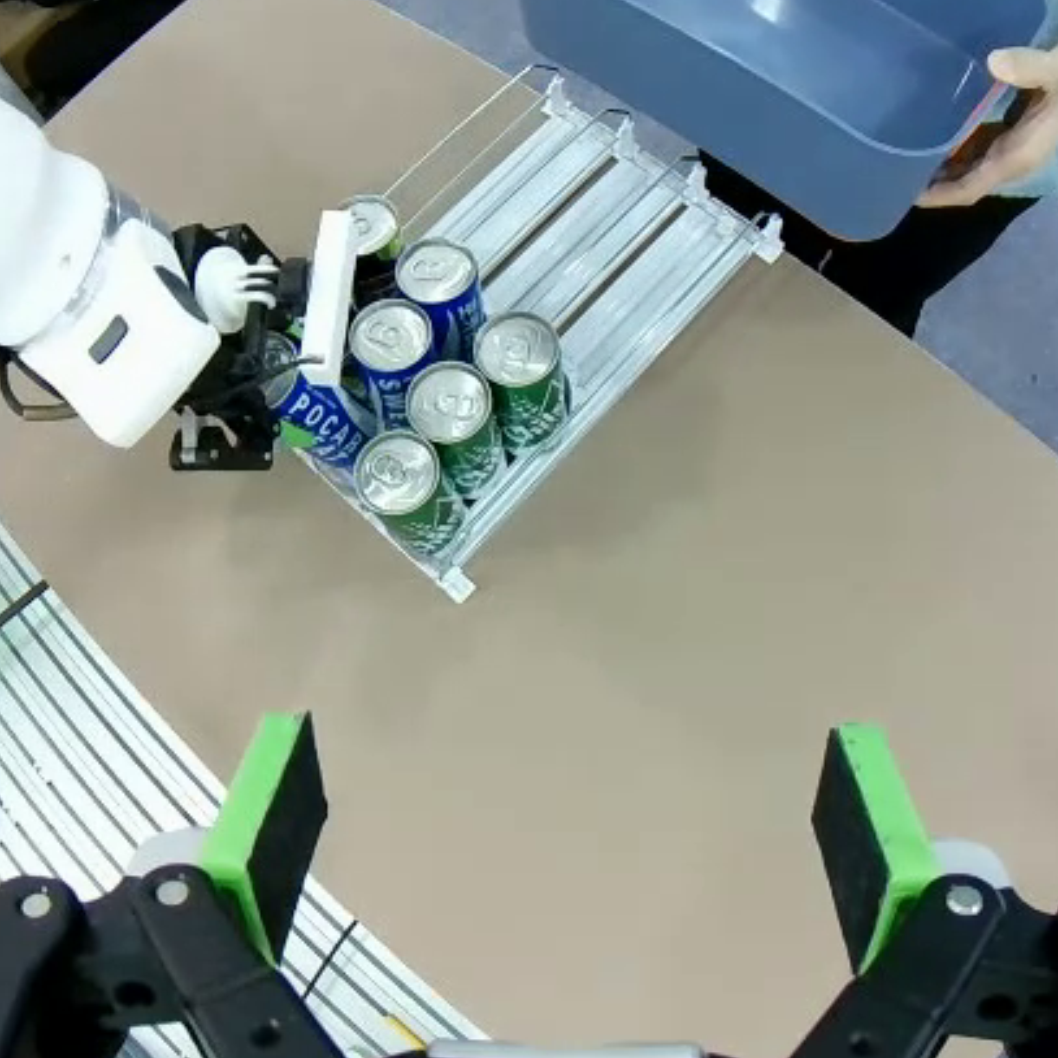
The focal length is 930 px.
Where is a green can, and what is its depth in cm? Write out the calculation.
Position in the image: (448, 399)
Edges: (431, 447), (493, 403)
Span in pixels = sqrt((493 - 431)**2 + (447 - 403)**2) = 76 px
Physical span ~ 4.4 cm
Depth = focal length * physical span / span in pixels = 930 * 4.4 / 76 = 53.8 cm
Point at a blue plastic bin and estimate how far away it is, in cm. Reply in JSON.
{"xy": [760, 1], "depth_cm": 54.2}
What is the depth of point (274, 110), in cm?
80.8
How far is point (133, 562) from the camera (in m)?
0.68
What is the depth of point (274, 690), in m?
0.65
